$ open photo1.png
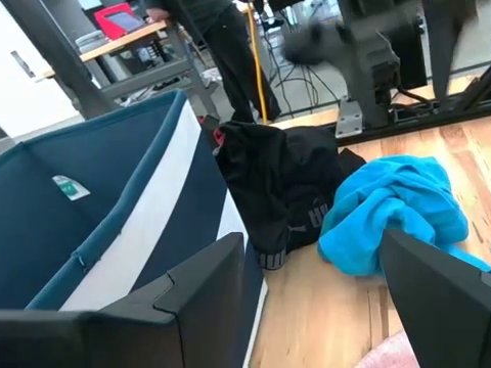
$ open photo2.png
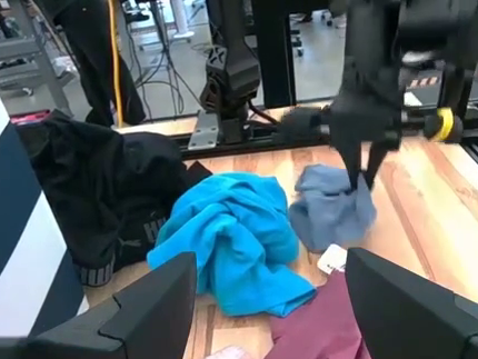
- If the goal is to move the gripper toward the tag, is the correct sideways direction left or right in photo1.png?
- left
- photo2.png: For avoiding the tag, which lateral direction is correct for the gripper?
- left
